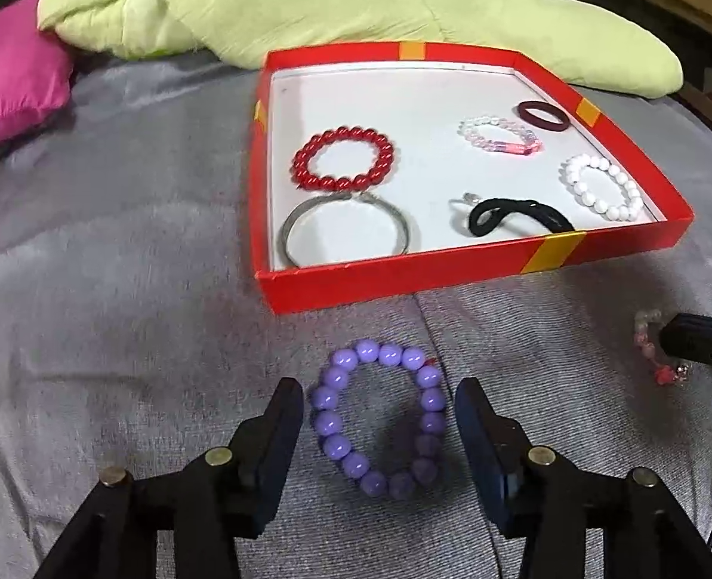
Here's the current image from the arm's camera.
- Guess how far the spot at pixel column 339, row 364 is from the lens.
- 14.3 centimetres
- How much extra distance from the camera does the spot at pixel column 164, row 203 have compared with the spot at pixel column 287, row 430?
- 10.5 centimetres
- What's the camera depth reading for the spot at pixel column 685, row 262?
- 17.4 centimetres
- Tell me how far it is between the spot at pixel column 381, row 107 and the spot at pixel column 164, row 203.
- 17.3 centimetres
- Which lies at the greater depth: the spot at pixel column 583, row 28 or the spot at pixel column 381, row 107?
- the spot at pixel column 583, row 28
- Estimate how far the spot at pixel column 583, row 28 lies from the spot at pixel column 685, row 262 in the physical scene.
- 34.0 centimetres
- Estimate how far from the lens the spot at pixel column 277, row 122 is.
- 24.9 centimetres
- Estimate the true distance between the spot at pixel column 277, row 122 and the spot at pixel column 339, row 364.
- 19.4 centimetres
